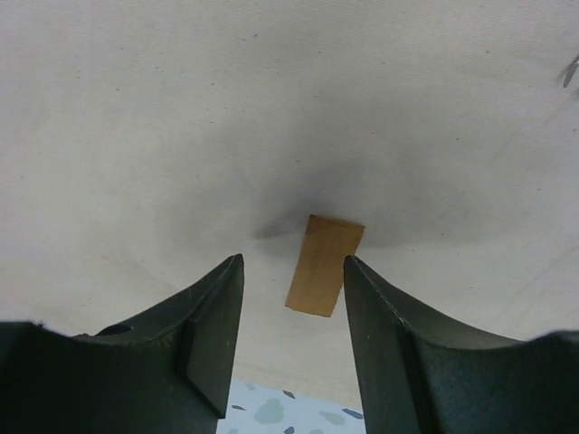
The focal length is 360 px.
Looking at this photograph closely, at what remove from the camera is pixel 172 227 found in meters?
0.164

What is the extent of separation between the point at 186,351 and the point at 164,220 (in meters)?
0.100

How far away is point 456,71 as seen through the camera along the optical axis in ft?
0.383

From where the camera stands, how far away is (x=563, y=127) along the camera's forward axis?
4.83 inches

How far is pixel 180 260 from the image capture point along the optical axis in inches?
6.86

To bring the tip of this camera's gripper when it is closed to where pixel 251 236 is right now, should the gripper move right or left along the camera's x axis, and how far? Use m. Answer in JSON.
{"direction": "left", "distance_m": 0.019}

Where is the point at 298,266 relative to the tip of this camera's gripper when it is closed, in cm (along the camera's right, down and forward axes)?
(0.2, 0.3, 1.9)

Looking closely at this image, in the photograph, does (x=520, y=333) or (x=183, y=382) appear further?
(x=520, y=333)

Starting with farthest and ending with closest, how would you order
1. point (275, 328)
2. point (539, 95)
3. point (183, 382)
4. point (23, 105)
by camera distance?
point (275, 328), point (23, 105), point (539, 95), point (183, 382)

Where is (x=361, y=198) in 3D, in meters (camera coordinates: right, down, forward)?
(0.026, -0.010, 0.146)

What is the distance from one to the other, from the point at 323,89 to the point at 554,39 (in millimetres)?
73

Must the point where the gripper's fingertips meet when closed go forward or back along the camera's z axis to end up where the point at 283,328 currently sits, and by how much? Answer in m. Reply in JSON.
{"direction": "forward", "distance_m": 0.044}

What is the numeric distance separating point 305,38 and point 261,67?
0.018 m

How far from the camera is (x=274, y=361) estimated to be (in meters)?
0.209

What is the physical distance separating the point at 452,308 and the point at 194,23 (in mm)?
164

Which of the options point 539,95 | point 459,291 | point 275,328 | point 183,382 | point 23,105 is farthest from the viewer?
point 275,328

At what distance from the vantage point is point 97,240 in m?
0.173

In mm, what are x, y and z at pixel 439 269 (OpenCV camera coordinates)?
(65, 22, 161)

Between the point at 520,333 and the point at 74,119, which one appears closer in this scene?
the point at 74,119

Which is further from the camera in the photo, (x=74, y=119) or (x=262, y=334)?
(x=262, y=334)

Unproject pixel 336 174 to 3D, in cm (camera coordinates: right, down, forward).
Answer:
(1.6, -1.9, 14.1)

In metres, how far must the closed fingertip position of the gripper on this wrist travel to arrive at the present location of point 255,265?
0.028

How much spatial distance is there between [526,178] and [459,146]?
3.0 centimetres

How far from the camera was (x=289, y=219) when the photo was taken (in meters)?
0.155

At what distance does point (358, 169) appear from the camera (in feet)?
0.456

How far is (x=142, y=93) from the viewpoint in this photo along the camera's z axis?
0.132 metres

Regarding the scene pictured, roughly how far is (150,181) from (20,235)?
0.274 ft
